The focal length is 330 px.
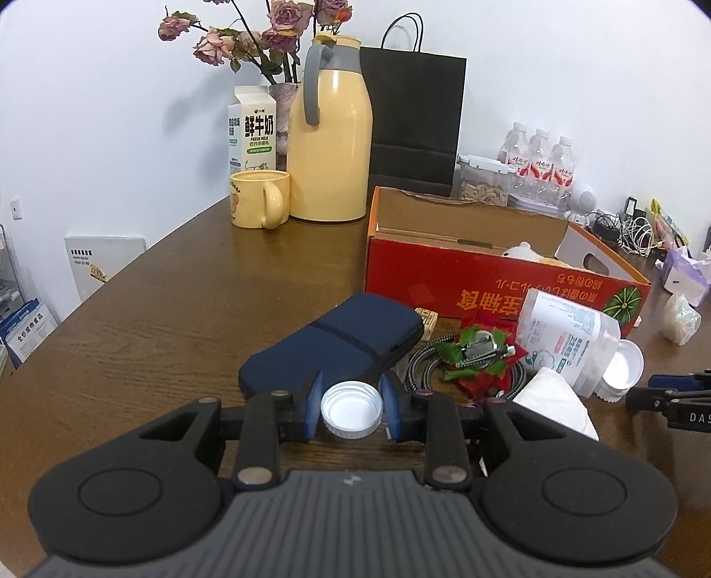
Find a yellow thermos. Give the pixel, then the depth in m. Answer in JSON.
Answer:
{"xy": [329, 147], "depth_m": 0.463}

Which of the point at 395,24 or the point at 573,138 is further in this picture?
the point at 573,138

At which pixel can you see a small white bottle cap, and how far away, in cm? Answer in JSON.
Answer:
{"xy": [352, 409], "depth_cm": 13.2}

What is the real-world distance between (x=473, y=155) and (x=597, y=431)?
651mm

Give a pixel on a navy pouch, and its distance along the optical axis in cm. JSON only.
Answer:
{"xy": [333, 345], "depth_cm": 21.4}

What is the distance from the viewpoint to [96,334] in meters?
0.239

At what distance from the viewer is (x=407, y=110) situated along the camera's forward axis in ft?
1.805

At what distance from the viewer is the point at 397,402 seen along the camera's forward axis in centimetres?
10.9

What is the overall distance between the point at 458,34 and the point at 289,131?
464 mm

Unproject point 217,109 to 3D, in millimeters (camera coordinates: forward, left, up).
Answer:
(657, 327, 452)

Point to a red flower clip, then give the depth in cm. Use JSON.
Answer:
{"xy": [480, 356], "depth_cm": 20.6}

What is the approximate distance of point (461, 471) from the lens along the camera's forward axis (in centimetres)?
6.0

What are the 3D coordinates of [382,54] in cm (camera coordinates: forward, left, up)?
(50.3, -5.4, 46.0)

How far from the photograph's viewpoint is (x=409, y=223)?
48.5 centimetres

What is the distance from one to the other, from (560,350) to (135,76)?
1.052 metres

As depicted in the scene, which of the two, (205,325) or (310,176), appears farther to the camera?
(310,176)

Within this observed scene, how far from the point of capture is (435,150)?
22.77 inches

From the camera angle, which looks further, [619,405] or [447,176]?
[447,176]

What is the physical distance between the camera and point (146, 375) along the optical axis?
20.9 centimetres

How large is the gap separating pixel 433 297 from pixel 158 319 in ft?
0.831

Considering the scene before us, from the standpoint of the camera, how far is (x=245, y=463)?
0.063 m
